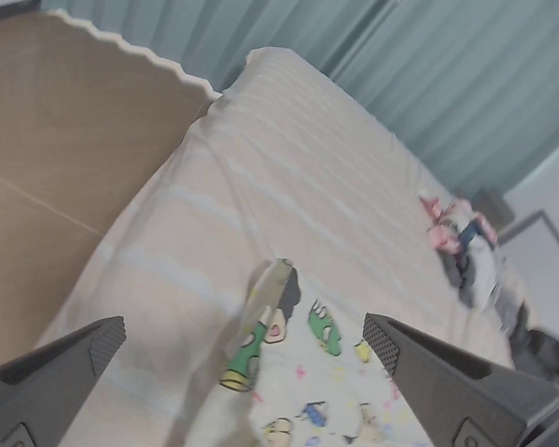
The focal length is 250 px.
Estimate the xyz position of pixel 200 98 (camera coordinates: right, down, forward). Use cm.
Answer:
(-38.5, -61.9, 112.7)

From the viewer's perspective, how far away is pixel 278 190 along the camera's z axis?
0.989 ft

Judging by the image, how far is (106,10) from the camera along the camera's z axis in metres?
0.84

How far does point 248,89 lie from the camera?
1.529ft

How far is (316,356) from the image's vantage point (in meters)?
0.17

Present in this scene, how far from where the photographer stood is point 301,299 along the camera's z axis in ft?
0.60

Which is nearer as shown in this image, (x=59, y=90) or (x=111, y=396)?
(x=111, y=396)

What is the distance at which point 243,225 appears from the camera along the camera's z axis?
23.4 centimetres

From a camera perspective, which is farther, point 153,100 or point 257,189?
point 153,100

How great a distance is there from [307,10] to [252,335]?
4.257ft

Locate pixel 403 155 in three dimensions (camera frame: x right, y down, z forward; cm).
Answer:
(51.4, -26.8, 98.1)

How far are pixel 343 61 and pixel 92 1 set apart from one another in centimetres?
134.3

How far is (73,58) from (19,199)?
781 mm

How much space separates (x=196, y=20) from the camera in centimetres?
95.2

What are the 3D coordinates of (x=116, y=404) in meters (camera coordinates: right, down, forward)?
(-0.084, 0.102, 0.106)

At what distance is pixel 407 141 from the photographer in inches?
55.82

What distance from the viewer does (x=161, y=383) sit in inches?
4.96

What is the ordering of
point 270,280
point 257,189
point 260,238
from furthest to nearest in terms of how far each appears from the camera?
point 257,189 → point 260,238 → point 270,280

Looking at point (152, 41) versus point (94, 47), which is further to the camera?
point (152, 41)

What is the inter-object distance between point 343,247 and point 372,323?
227 millimetres

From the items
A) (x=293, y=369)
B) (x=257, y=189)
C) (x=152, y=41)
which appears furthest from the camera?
(x=152, y=41)

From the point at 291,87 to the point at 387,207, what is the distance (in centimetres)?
37.8

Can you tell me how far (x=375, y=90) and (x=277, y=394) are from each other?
1.42m
